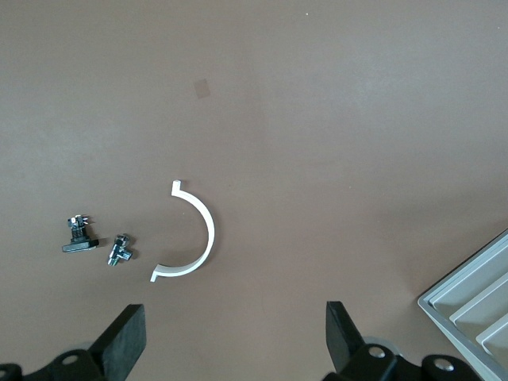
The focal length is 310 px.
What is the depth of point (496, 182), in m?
0.554
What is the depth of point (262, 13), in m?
0.510
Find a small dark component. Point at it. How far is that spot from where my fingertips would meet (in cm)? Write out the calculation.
Where the fingertips would meet: pixel (237, 310), depth ≈ 16.4 cm
Small dark component: pixel (82, 242), depth ≈ 55.8 cm
Forward = object depth - fingertip depth = 55.8 - 16.4 = 39.4 cm
Right of the fingertips ≈ -30.8 cm
Down from the fingertips ≈ 2.6 cm
Straight-line distance = sqrt(forward^2 + right^2 + down^2) = sqrt(39.4^2 + (-30.8)^2 + 2.6^2) = 50.1 cm
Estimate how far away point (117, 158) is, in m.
0.550
